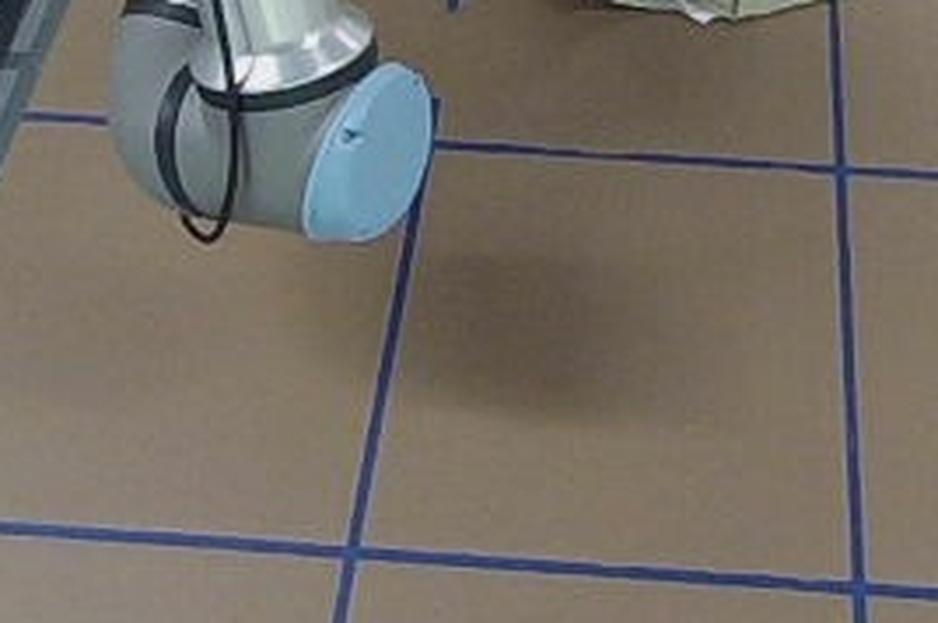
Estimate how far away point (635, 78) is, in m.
1.30
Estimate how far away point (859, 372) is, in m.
1.11
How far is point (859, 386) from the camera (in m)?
1.10
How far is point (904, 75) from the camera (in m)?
1.30
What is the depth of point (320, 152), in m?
0.79
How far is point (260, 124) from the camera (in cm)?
78.1
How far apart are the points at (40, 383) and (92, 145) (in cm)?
25.7
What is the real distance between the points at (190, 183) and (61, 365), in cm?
37.8
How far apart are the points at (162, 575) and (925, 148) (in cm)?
77.9
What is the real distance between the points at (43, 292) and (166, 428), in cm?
18.6
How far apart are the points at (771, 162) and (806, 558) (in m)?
0.39
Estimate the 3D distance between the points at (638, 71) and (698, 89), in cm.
6.3
